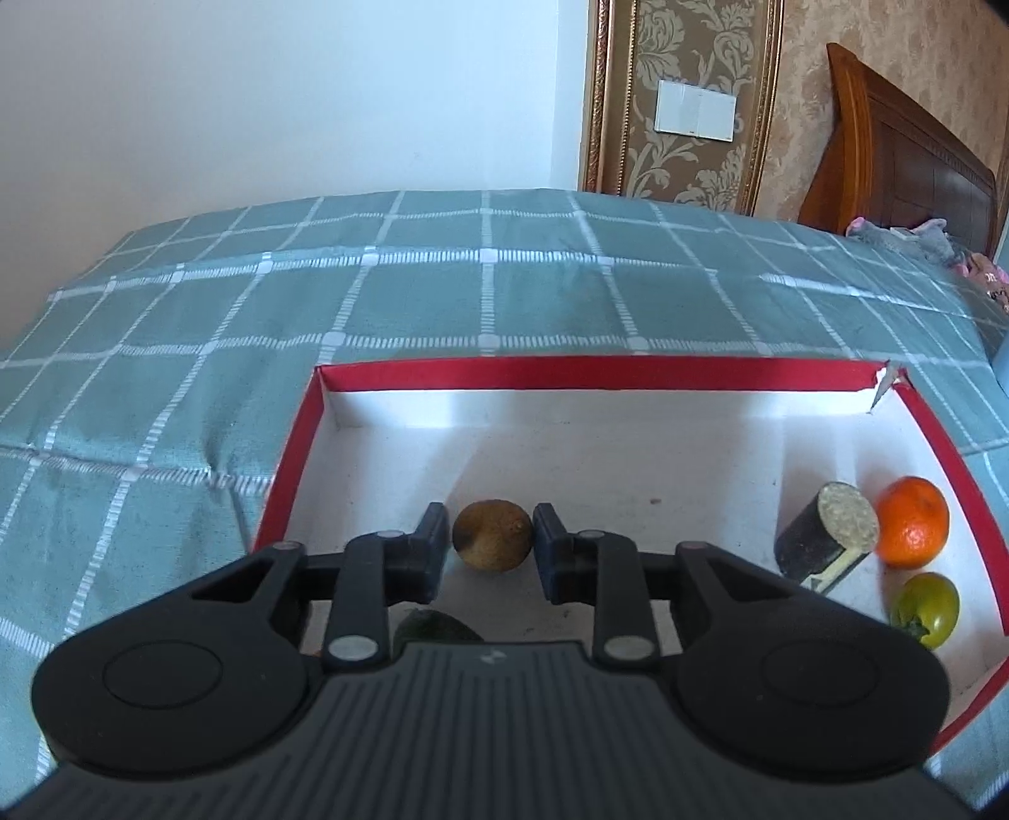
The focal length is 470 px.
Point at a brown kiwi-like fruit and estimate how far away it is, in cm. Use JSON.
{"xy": [492, 535], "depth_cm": 14.1}
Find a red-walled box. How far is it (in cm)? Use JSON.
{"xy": [593, 368], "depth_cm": 19.9}
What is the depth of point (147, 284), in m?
0.326
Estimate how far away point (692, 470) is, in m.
0.191
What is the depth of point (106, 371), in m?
0.238
